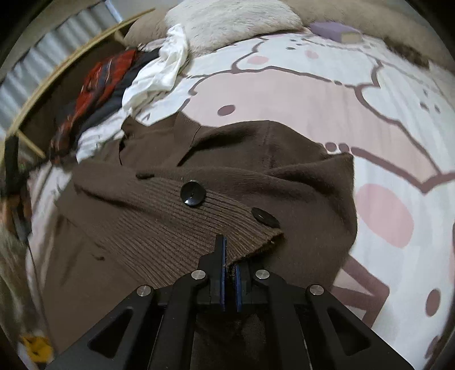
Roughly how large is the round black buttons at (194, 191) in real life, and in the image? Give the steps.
True size ≈ 1.8 cm
Opposite edges: (183, 203), (201, 185)
Apparent size = √((201 − 183)² + (203 − 185)²) = 25 px
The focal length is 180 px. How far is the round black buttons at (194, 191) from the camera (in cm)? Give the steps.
Depth = focal length × true size / apparent size = 180 × 1.8 / 25 = 13.0 cm
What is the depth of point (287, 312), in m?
0.052
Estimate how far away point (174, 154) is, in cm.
17.9
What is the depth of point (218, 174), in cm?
13.1
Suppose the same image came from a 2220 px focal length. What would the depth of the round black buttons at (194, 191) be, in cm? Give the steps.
Depth = focal length × true size / apparent size = 2220 × 1.8 / 25 = 159.8 cm
